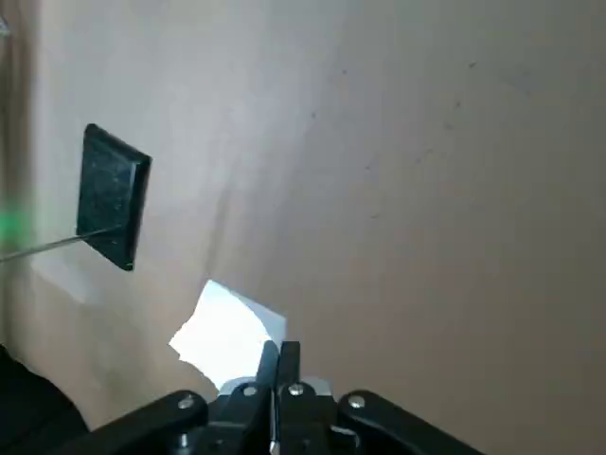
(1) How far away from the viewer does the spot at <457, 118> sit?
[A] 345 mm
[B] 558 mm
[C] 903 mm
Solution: A
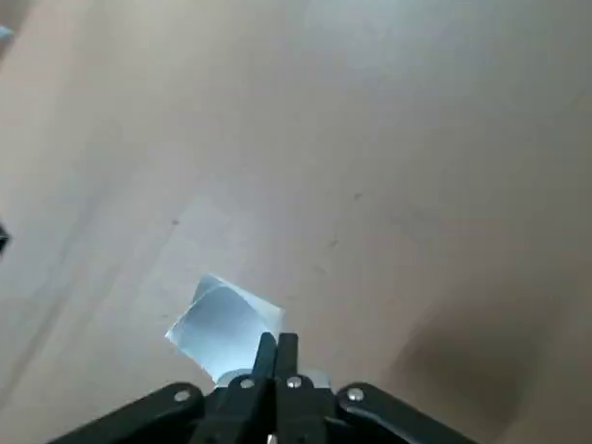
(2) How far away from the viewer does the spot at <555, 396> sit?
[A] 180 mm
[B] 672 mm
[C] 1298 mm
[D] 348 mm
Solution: A
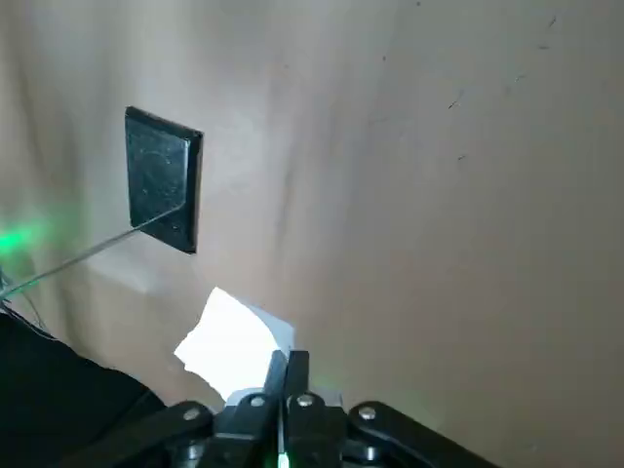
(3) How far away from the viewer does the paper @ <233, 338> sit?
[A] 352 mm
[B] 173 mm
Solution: B
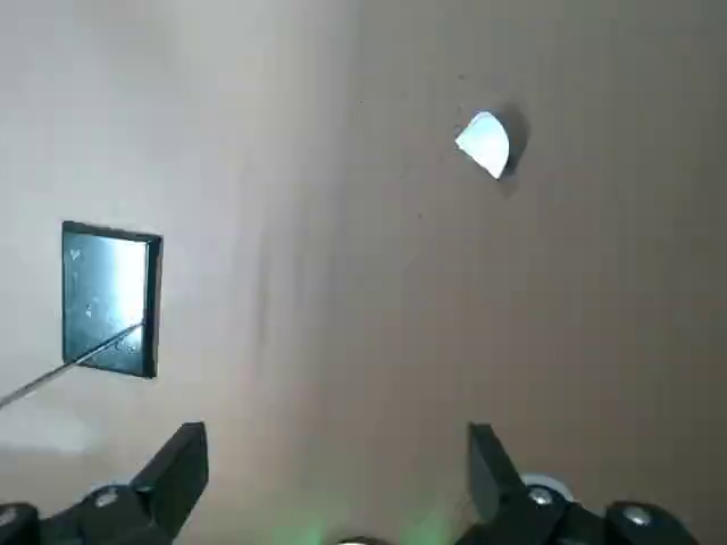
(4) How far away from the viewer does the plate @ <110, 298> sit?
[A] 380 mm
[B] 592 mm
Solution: B
